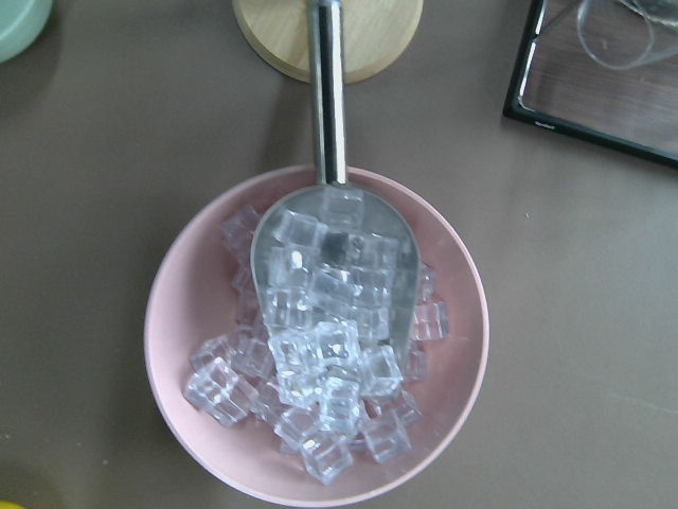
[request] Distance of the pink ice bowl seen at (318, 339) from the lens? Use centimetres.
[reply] 29 cm
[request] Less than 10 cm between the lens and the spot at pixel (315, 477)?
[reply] no
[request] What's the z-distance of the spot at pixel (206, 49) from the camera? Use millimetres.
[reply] 381 mm
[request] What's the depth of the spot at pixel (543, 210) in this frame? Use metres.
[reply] 0.40 m
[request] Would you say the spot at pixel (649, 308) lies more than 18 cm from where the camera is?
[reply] yes
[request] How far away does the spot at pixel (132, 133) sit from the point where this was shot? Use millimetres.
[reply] 374 mm
